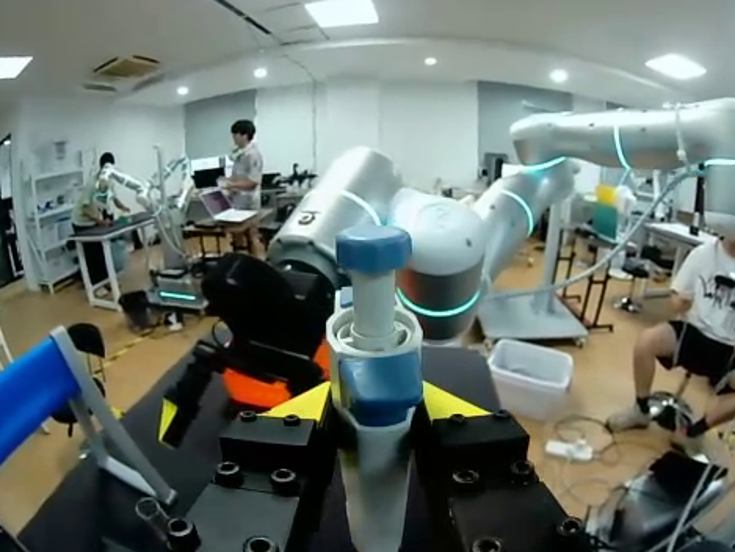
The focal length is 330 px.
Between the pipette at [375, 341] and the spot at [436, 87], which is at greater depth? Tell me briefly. The spot at [436, 87] sits farther back.
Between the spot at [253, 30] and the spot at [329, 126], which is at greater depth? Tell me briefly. The spot at [329, 126] sits farther back.
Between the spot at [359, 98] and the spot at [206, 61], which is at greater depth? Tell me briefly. The spot at [359, 98] sits farther back.
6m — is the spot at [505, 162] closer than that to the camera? yes
